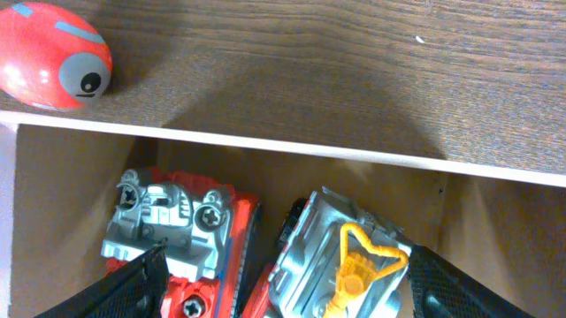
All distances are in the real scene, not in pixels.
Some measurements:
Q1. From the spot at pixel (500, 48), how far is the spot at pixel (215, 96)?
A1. 6.7 in

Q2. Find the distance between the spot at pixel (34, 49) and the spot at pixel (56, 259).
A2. 4.3 in

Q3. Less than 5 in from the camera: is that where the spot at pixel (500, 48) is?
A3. no

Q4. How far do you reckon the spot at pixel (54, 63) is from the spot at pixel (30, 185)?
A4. 3.4 in

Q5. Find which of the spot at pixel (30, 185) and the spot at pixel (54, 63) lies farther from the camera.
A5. the spot at pixel (54, 63)

